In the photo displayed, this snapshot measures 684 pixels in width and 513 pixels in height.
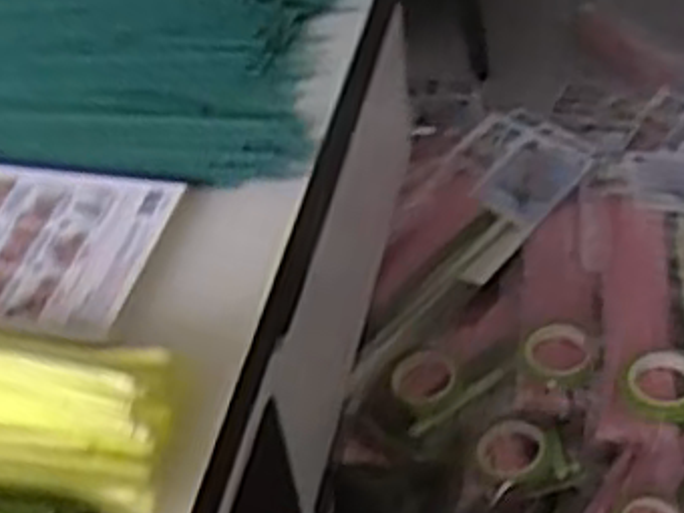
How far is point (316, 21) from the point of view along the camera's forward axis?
0.75 m

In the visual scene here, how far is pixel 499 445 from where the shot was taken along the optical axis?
0.90 m

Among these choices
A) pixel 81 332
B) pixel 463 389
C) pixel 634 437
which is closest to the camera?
pixel 81 332

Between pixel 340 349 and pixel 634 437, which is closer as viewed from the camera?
pixel 634 437

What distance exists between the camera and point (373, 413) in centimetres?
92.2

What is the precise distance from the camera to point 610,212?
1.00m

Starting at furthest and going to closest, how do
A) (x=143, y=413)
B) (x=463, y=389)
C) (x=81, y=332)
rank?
1. (x=463, y=389)
2. (x=81, y=332)
3. (x=143, y=413)

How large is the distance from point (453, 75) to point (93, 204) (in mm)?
1054

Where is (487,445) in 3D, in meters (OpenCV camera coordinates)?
(0.112, 0.145, 0.905)

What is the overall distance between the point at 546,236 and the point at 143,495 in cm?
58.6

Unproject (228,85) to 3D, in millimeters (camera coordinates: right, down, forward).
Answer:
(-65, -99, 714)

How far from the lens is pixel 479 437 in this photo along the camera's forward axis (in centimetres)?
90.6

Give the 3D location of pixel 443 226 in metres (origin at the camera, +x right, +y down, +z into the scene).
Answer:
(0.087, -0.025, 1.014)

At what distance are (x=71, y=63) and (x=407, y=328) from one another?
356 mm

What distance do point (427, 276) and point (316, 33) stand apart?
0.30m

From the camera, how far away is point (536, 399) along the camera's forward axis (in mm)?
881

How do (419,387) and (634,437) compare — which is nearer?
(634,437)

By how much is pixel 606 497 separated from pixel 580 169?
0.32 meters

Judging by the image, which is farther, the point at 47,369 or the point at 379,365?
the point at 379,365

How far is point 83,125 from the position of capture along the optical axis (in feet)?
2.28

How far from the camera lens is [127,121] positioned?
0.69m

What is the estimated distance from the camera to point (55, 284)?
59.3cm

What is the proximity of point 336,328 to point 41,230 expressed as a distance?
354 millimetres
